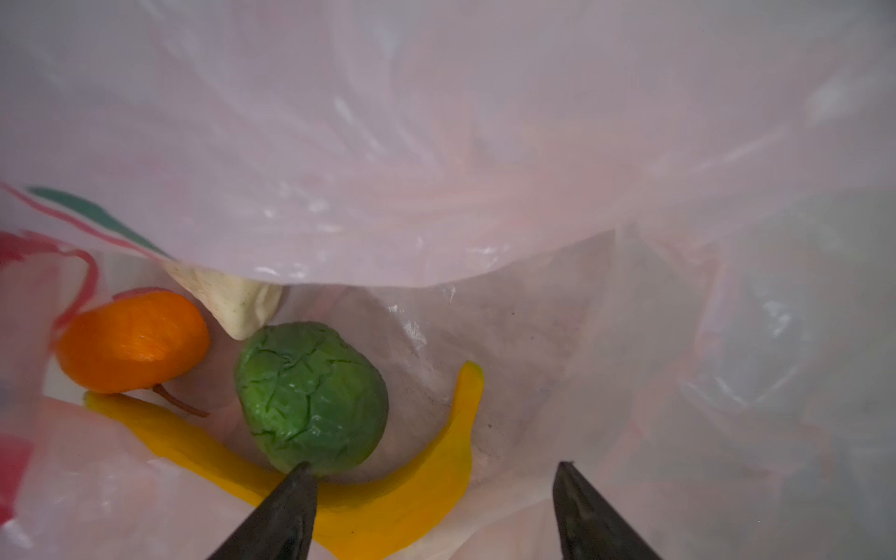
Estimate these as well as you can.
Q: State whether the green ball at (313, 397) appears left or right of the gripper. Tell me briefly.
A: Left for the green ball at (313, 397).
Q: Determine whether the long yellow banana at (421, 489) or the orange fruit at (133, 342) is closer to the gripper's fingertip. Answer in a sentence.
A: That's the long yellow banana.
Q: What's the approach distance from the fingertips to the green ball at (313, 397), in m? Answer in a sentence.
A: That'd be 0.038 m.
